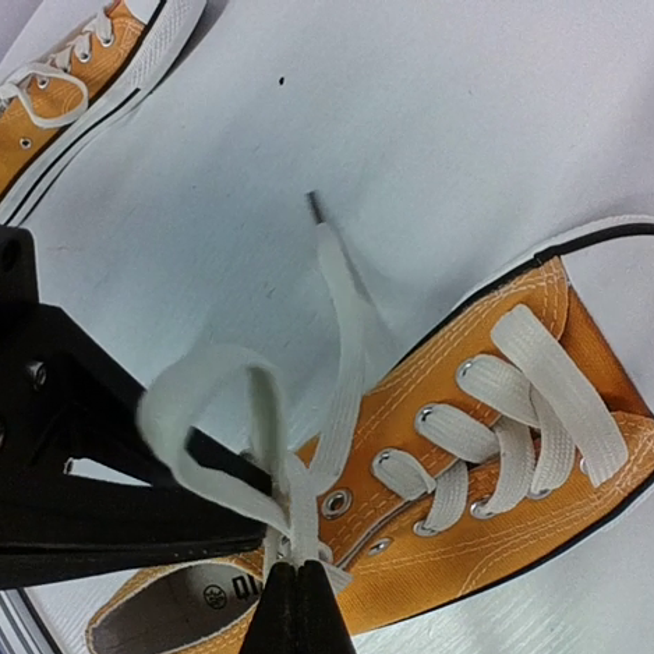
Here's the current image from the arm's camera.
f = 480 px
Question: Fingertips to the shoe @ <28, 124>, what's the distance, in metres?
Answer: 0.302 metres.

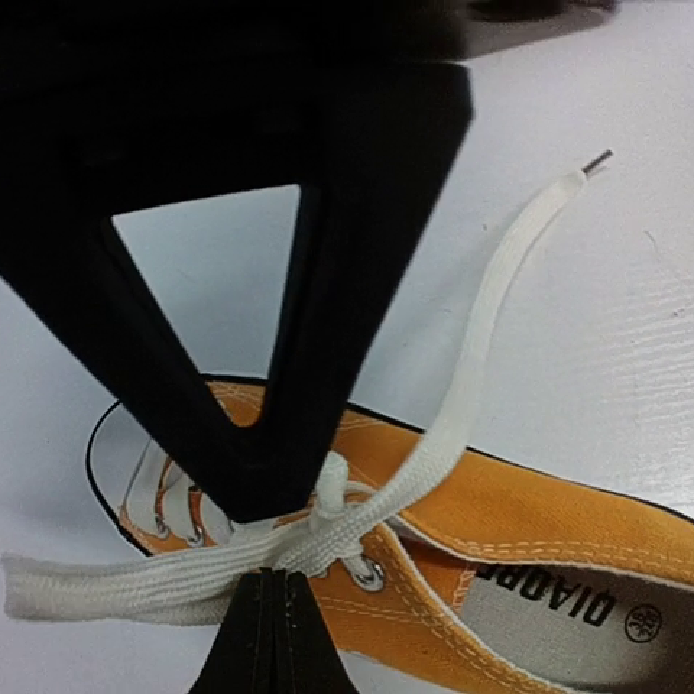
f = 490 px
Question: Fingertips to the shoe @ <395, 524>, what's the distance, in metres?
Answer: 0.031 metres.

